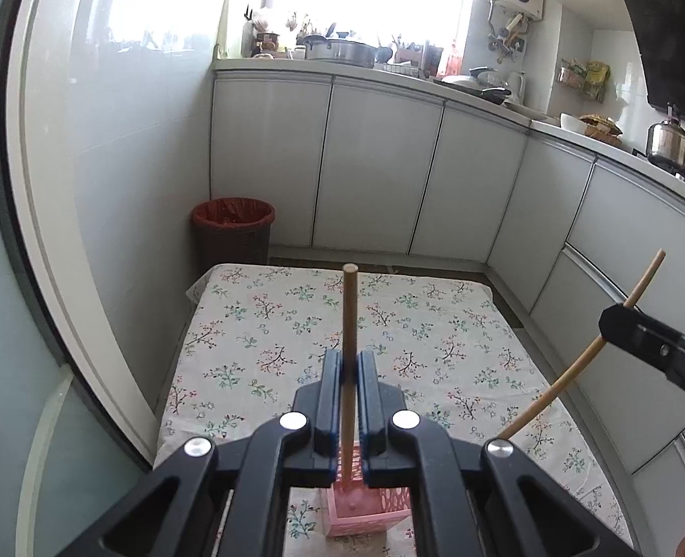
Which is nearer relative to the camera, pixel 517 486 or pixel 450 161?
pixel 517 486

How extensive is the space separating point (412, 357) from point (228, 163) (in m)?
0.88

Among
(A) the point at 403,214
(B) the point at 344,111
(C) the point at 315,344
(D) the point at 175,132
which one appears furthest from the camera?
(A) the point at 403,214

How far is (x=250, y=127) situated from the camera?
904 millimetres

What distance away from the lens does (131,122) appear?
16.31 inches

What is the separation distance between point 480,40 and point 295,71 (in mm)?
1151

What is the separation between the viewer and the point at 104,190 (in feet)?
1.24

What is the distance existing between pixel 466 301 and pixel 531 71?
1.52 meters

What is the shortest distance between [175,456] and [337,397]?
0.168ft

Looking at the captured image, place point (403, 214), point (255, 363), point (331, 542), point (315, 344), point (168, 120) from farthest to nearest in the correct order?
point (403, 214), point (168, 120), point (315, 344), point (255, 363), point (331, 542)

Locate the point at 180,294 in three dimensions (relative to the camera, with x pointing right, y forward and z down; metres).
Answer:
(-0.472, 0.809, 0.046)

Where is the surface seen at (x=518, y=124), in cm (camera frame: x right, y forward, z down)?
(69.1, 96.1, -61.2)

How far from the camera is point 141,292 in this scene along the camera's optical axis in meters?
0.56

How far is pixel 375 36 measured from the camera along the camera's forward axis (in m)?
1.23

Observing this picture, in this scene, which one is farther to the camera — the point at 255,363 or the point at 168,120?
the point at 168,120

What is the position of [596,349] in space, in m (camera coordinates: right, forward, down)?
(0.116, 0.102, 0.032)

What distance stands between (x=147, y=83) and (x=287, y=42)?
108.8 cm

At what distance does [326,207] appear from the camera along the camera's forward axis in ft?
3.60

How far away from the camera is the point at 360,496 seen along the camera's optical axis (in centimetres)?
27.0

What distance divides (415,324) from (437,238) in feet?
2.56

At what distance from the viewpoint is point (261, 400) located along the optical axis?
36.0cm

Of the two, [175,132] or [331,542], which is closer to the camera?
[331,542]

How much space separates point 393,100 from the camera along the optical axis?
901mm
